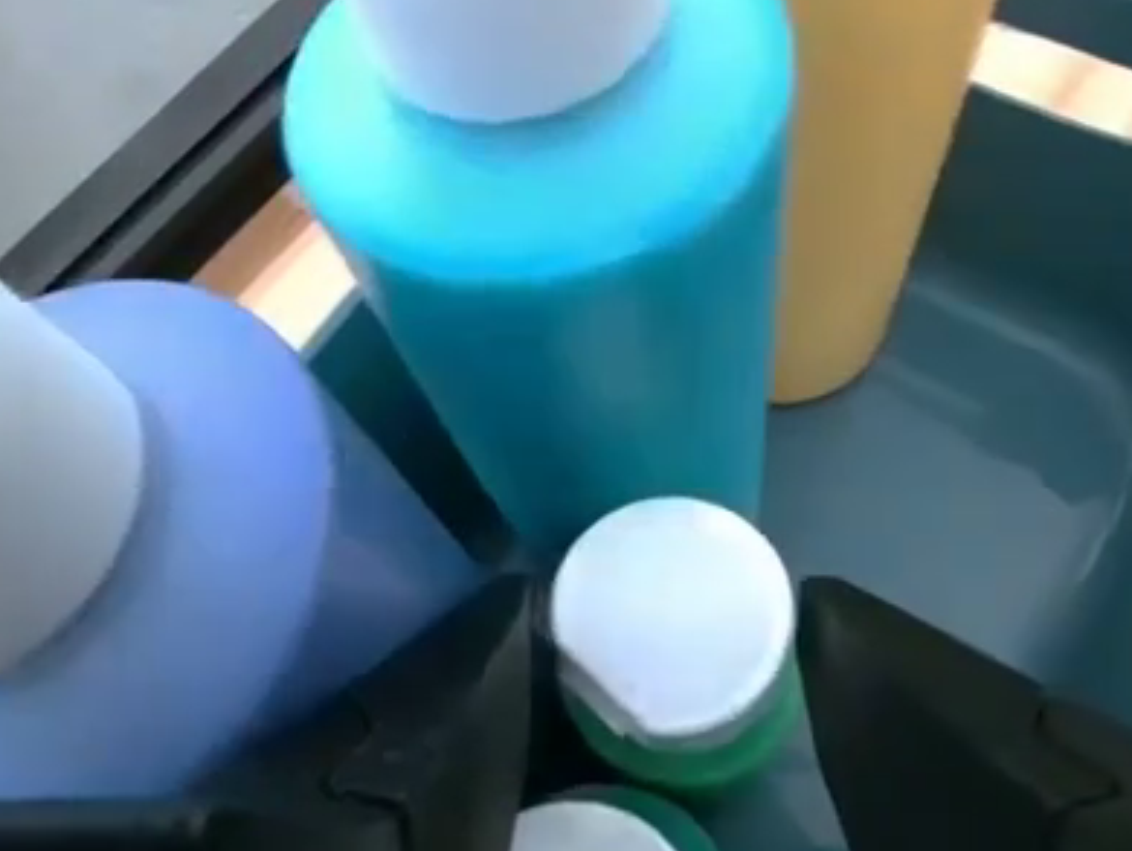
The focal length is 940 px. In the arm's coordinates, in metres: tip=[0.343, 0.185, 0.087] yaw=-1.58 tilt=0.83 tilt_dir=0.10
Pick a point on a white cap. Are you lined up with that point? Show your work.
White cap: at (666, 620)
Spot straight below the gripper: (672, 625)
Offset right in the image ≈ -0.001 m
Offset up in the image ≈ -0.001 m
Image right, in the arm's axes = (cos(yaw), sin(yaw)) = (cos(-1.58), sin(-1.58)) = (-0.009, -1.000)
Image up, in the arm's axes = (-sin(yaw), cos(yaw)) = (1.000, -0.009)
Move = offset right × image right + offset up × image up = -0.001 × (-0.009, -1.000) + (-0.001) × (1.000, -0.009) = (-0.001, 0.001) m
New position = tip + move = (0.343, 0.185) + (-0.001, 0.001) = (0.342, 0.186) m
Length of the move = √((-0.001)² + 0.001²) = 0.001 m
Lined up (within 0.02 m)? 0.001 < 0.02, so yes
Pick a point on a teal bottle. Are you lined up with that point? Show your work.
Teal bottle: at (550, 248)
Spot straight below the gripper: (672, 625)
Offset right in the image ≈ -0.007 m
Offset up in the image ≈ 0.018 m
Image right, in the arm's axes = (cos(yaw), sin(yaw)) = (cos(-1.58), sin(-1.58)) = (-0.009, -1.000)
Image up, in the arm's axes = (-sin(yaw), cos(yaw)) = (1.000, -0.009)
Move = offset right × image right + offset up × image up = -0.007 × (-0.009, -1.000) + 0.018 × (1.000, -0.009) = (0.018, 0.007) m
New position = tip + move = (0.343, 0.185) + (0.018, 0.007) = (0.361, 0.192) m
Length of the move = √(0.018² + 0.007²) = 0.019 m
Lined up (within 0.02 m)? 0.019 < 0.02, so yes
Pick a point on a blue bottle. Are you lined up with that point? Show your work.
Blue bottle: at (85, 556)
Spot straight below the gripper: (672, 625)
Offset right in the image ≈ -0.034 m
Offset up in the image ≈ -0.012 m, after correcting for the viewing angle (in raw pixels, the point is above the landing spot)
Image right, in the arm's axes = (cos(yaw), sin(yaw)) = (cos(-1.58), sin(-1.58)) = (-0.009, -1.000)
Image up, in the arm's axes = (-sin(yaw), cos(yaw)) = (1.000, -0.009)
Move = offset right × image right + offset up × image up = -0.034 × (-0.009, -1.000) + (-0.012) × (1.000, -0.009) = (-0.012, 0.034) m
New position = tip + move = (0.343, 0.185) + (-0.012, 0.034) = (0.331, 0.219) m
Length of the move = √((-0.012)² + 0.034²) = 0.036 m
Lined up (within 0.02 m)? 0.036 ≥ 0.02, so no
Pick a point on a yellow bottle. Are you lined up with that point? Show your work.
Yellow bottle: at (869, 135)
Spot straight below the gripper: (672, 625)
Offset right in the image ≈ 0.031 m
Offset up in the image ≈ 0.070 m
Image right, in the arm's axes = (cos(yaw), sin(yaw)) = (cos(-1.58), sin(-1.58)) = (-0.009, -1.000)
Image up, in the arm's axes = (-sin(yaw), cos(yaw)) = (1.000, -0.009)
Move = offset right × image right + offset up × image up = 0.031 × (-0.009, -1.000) + 0.070 × (1.000, -0.009) = (0.070, -0.032) m
New position = tip + move = (0.343, 0.185) + (0.070, -0.032) = (0.413, 0.153) m
Length of the move = √(0.070² + (-0.032)²) = 0.077 m
Lined up (within 0.02 m)? 0.077 ≥ 0.02, so no
